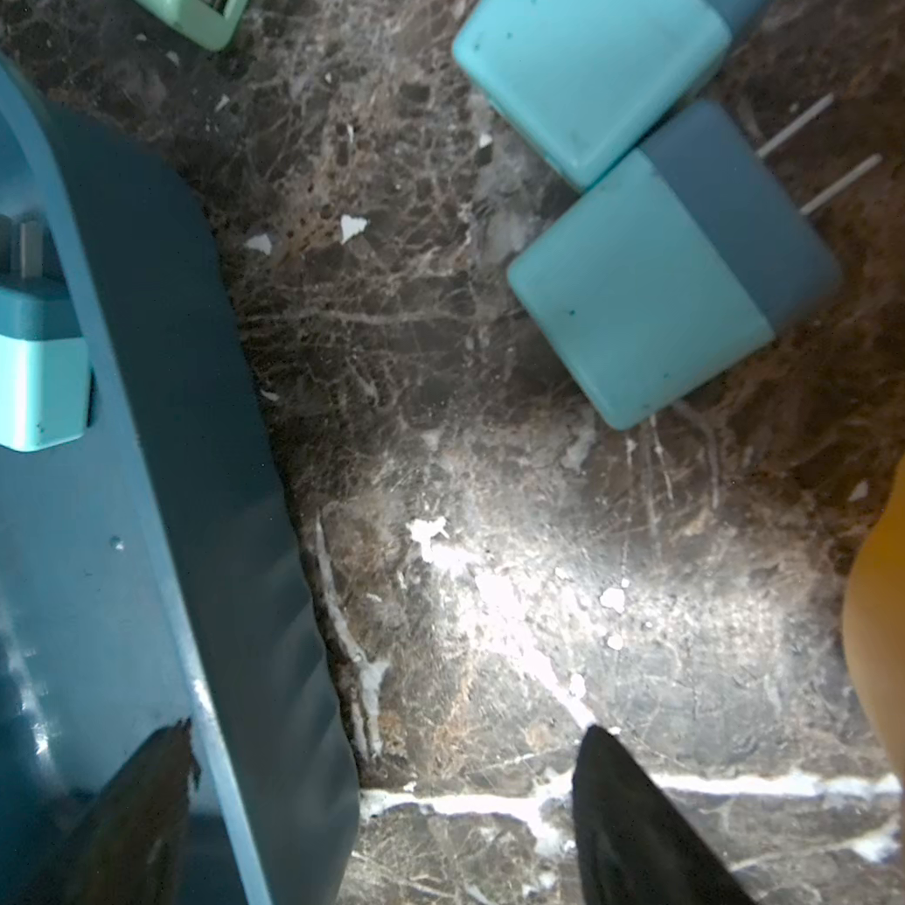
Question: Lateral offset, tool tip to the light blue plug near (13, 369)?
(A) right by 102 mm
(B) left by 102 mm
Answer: B

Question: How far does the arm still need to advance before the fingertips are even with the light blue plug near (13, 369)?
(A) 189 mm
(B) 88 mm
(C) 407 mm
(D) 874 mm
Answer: B

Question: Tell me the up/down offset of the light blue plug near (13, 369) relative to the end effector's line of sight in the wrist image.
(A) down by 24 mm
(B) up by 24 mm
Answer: B

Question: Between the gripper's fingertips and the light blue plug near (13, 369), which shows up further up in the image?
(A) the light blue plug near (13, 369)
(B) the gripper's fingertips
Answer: A

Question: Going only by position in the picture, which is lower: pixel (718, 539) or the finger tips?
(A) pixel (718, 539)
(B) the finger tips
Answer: B

